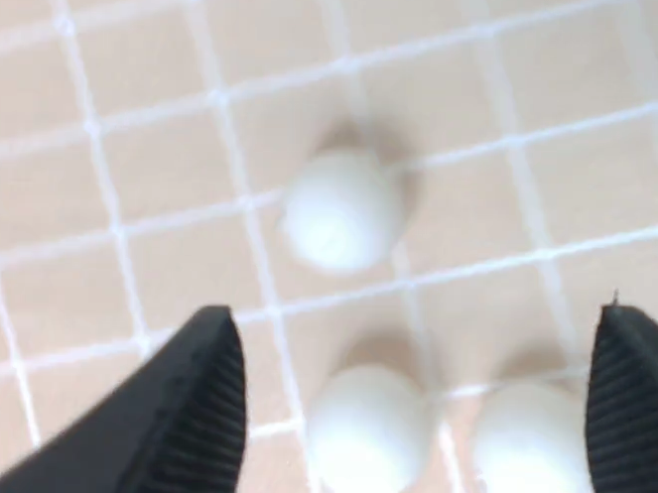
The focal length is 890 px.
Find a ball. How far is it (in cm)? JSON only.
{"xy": [369, 422], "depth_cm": 26.2}
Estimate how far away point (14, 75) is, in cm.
31.6
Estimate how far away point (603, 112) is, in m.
0.29
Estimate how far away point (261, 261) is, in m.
0.30
